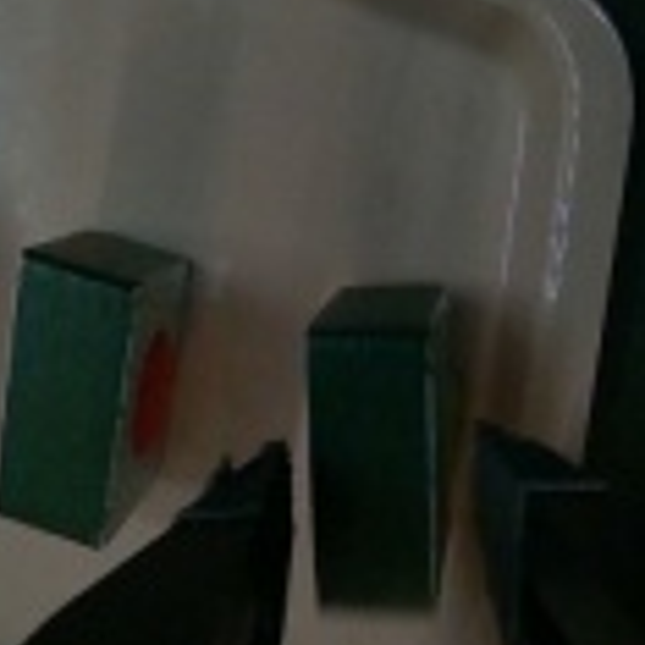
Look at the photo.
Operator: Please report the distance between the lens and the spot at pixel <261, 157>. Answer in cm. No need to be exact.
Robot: Depth: 16 centimeters.
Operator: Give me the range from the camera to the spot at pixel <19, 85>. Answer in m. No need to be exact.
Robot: 0.17 meters from the camera.
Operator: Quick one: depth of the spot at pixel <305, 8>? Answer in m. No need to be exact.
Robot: That's 0.16 meters.
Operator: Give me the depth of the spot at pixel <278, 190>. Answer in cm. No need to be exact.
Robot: Estimated at 16 centimeters.
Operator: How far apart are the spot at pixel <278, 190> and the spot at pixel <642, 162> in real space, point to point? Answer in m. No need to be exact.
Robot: Roughly 0.07 meters.
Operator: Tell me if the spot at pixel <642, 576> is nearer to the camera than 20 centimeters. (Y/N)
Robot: Y
